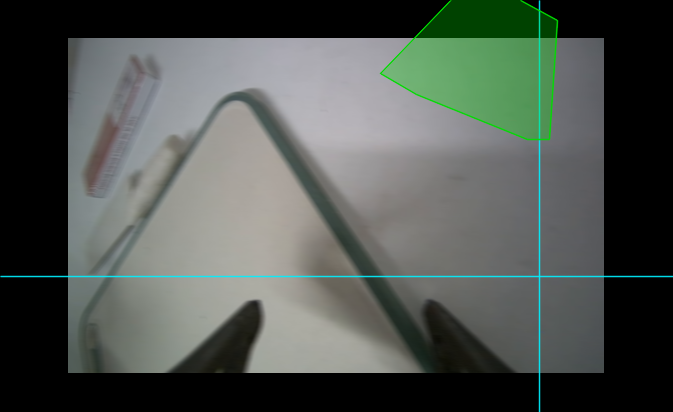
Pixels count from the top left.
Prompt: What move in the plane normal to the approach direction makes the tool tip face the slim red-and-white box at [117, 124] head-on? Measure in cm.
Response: left by 29.3, up by 6.6

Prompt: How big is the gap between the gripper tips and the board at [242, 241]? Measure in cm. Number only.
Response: 9.6

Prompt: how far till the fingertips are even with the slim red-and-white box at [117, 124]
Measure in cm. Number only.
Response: 20.2

